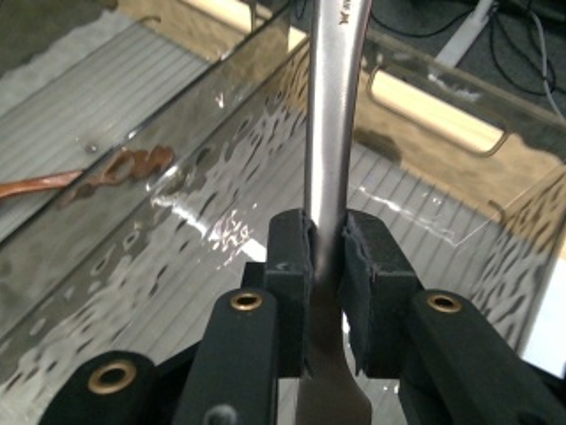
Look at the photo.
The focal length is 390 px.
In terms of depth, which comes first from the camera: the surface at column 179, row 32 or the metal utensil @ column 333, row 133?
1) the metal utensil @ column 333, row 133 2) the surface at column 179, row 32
1)
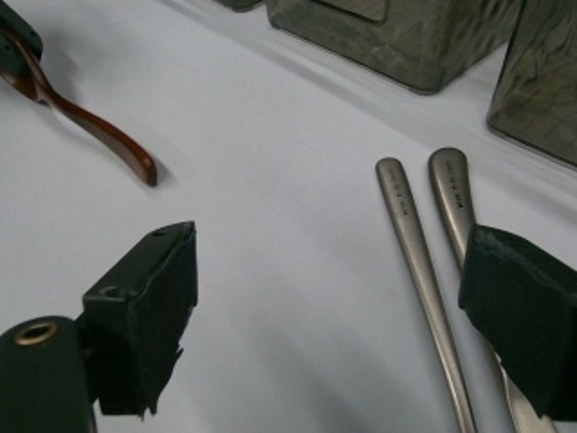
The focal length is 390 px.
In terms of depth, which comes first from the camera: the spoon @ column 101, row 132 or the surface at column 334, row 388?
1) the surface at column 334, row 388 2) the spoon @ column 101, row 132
1)
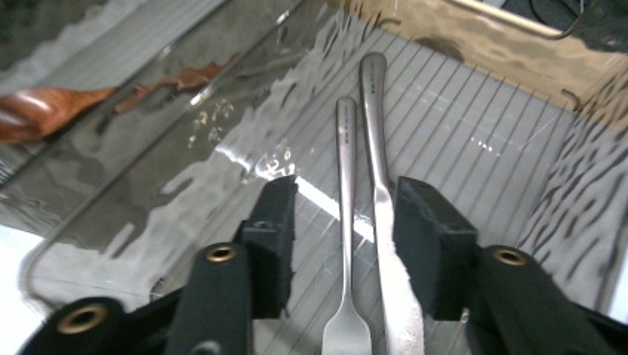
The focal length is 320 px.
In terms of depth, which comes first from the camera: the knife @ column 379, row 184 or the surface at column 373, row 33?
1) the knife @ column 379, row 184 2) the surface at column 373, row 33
1)
